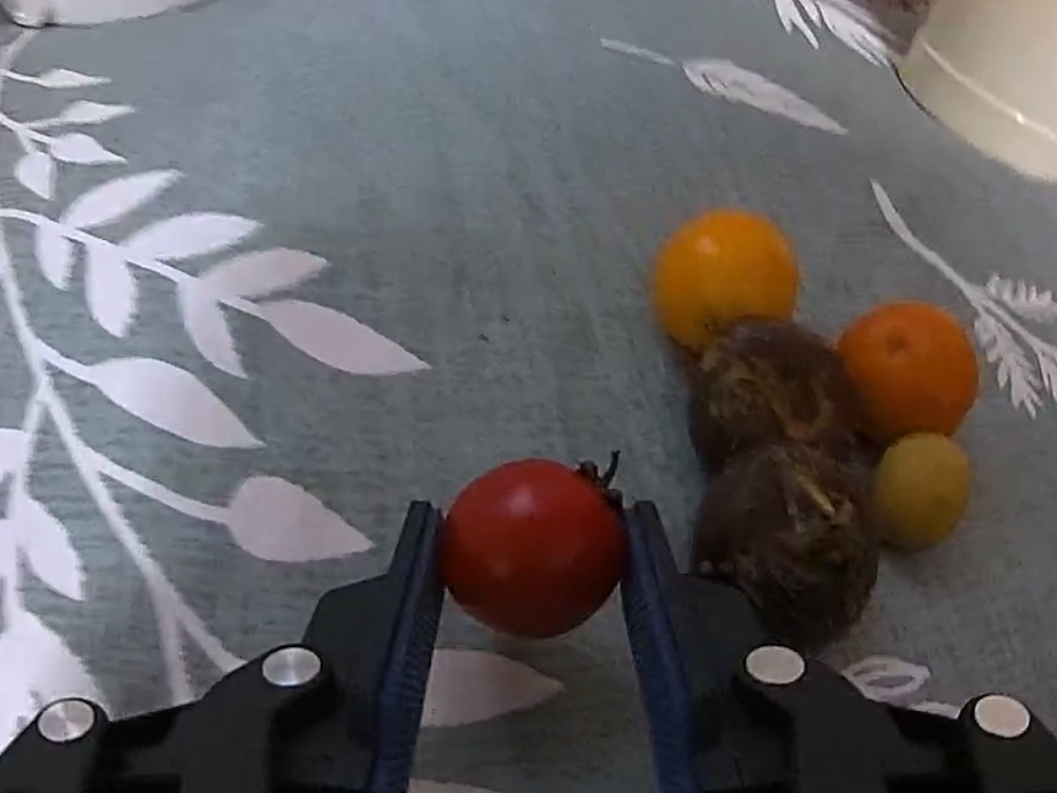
Question: Does the red tomato measure wider than 6.6 cm across?
Answer: No.

